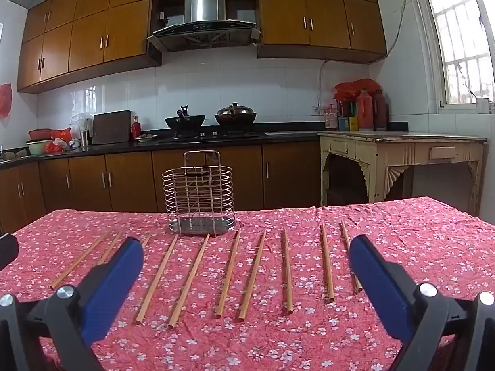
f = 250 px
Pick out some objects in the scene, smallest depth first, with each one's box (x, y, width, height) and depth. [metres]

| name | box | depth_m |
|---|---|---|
| wooden wall cabinet | [39, 158, 35, 55] | 1.615 |
| wooden wall cabinet | [69, 156, 43, 55] | 1.623 |
| wooden wall cabinet | [105, 152, 52, 60] | 1.648 |
| wooden wall cabinet | [262, 141, 58, 68] | 1.690 |
| red plastic bottle | [357, 90, 17, 41] | 1.806 |
| red plastic bag | [51, 128, 21, 15] | 1.976 |

